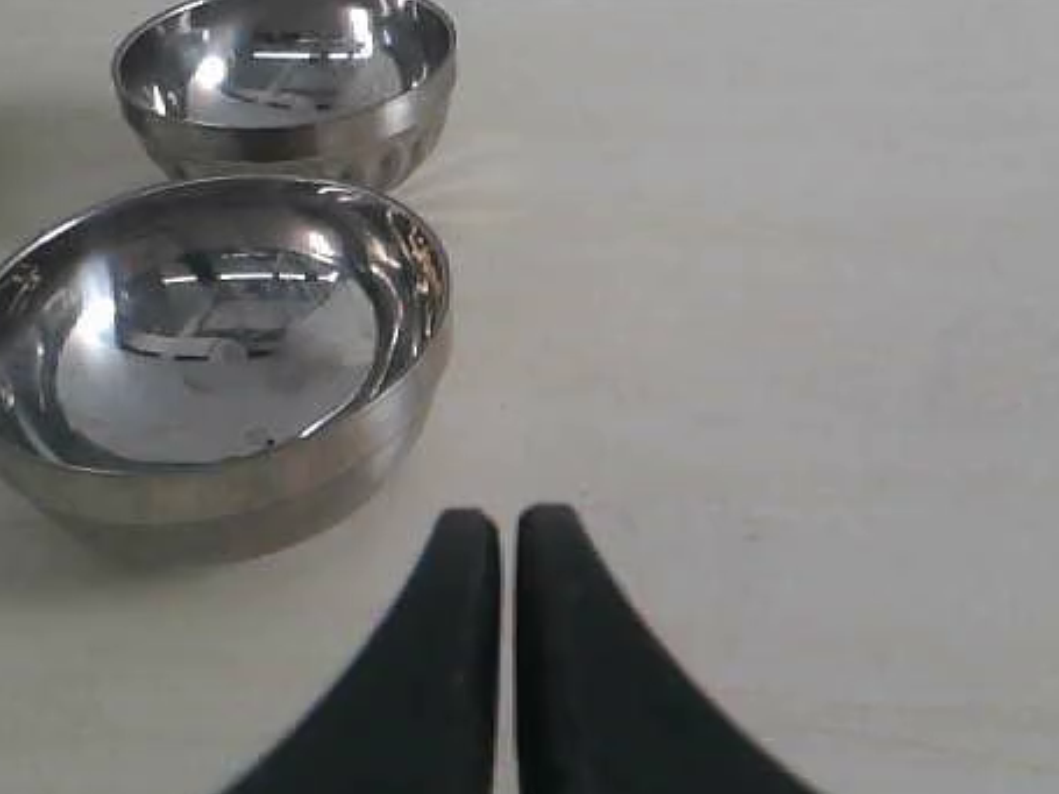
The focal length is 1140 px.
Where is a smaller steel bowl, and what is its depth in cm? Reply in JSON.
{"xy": [289, 75], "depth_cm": 49.3}
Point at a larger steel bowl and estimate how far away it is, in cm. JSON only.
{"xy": [201, 357], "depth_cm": 38.8}
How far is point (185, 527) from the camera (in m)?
0.28
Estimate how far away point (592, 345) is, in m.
0.41
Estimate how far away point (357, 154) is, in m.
0.43
